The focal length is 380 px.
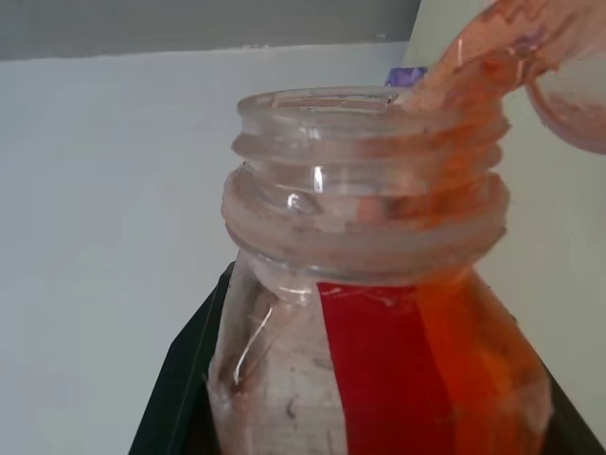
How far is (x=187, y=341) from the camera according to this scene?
2.80 inches

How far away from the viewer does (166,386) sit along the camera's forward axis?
0.210 feet
